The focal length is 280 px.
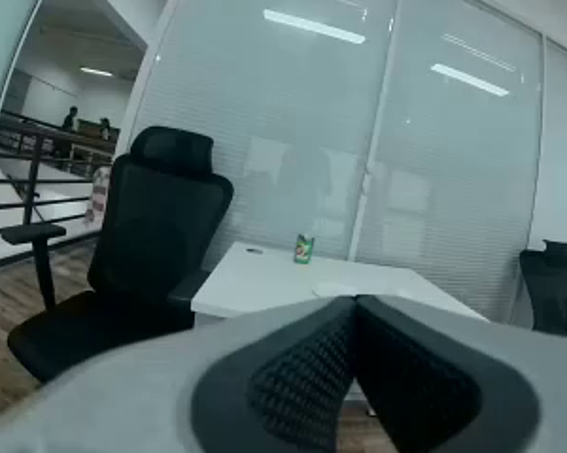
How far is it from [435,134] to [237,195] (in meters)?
0.996

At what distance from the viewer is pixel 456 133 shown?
47.89 inches

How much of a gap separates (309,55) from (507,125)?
1190 millimetres

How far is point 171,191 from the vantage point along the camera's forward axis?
112.5cm

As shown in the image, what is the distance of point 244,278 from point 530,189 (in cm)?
163.1

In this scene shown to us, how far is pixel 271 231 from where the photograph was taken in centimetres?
128.8

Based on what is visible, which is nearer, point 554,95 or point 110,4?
point 554,95

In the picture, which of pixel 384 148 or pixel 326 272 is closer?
pixel 326 272

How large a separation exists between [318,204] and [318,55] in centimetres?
69.9

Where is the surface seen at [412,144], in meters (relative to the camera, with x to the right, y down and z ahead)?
(0.613, -0.385, 1.224)

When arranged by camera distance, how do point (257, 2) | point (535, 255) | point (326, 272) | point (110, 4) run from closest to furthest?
point (326, 272) < point (257, 2) < point (535, 255) < point (110, 4)

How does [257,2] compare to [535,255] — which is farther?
[535,255]

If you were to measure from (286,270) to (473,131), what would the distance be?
1189 mm

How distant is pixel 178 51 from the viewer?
45.50 inches

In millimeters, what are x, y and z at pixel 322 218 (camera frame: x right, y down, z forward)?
(171, -36, 1279)

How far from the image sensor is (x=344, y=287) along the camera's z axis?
888 millimetres

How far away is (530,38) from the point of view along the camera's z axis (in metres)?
1.117

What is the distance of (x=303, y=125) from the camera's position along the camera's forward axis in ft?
3.979

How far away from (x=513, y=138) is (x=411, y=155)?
0.702m

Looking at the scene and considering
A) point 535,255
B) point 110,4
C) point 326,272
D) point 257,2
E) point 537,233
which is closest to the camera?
point 326,272

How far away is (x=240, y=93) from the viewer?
1190 millimetres

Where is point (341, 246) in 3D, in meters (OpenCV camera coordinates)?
(0.258, 0.095, 1.301)

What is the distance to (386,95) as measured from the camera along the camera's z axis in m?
1.184
